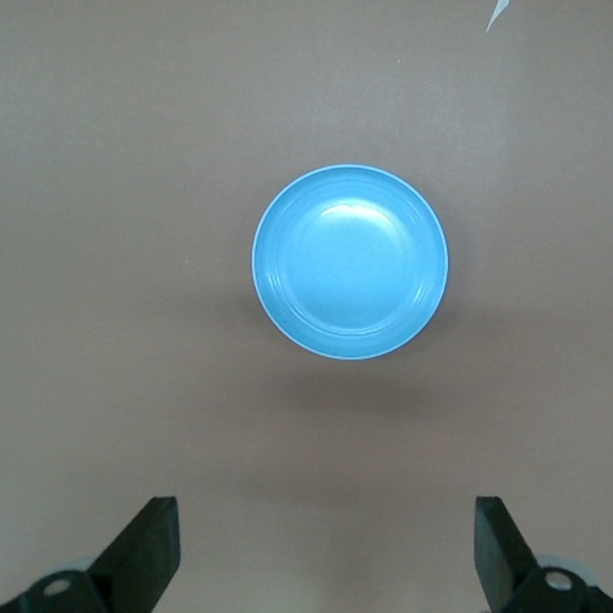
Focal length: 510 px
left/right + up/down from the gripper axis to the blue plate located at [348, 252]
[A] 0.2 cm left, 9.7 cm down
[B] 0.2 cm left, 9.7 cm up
[B] 0.2 cm left, 9.7 cm up
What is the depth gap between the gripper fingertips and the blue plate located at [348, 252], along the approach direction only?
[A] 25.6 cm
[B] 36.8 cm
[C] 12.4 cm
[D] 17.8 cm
[B] 36.8 cm
